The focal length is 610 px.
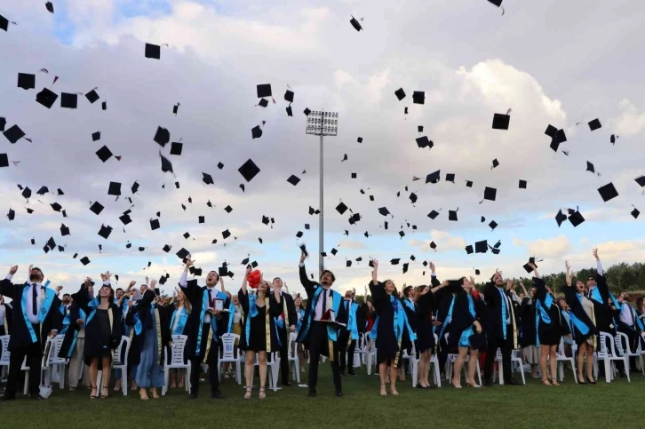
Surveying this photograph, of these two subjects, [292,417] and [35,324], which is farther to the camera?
[35,324]

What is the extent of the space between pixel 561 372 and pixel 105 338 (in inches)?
324

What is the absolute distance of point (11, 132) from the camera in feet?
35.0

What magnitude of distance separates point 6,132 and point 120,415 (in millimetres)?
5913

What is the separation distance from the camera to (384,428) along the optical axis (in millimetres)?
6406

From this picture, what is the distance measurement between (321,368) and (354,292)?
7.44 ft

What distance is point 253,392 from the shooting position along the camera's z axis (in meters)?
9.70

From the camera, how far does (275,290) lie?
9688 millimetres

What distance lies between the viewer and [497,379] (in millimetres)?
11219

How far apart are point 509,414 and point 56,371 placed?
8198 millimetres

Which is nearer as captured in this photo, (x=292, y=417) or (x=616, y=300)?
(x=292, y=417)

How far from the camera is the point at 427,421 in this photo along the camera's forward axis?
6.84 meters

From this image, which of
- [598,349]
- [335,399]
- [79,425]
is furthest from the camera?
[598,349]

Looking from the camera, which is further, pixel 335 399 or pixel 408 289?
pixel 408 289

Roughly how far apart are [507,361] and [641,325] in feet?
13.9

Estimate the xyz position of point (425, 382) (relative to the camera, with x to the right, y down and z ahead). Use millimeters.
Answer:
(1745, 2855, 10352)

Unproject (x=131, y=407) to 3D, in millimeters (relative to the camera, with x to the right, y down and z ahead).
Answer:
(-2498, 2528, 7980)

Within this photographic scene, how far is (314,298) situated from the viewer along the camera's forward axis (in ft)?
30.2

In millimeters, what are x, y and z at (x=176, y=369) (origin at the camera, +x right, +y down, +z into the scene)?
(-2570, 2734, 10703)

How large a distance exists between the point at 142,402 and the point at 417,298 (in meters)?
5.08

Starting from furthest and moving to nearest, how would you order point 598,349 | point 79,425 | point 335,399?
1. point 598,349
2. point 335,399
3. point 79,425

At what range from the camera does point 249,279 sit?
916cm

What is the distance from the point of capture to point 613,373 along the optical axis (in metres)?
11.9
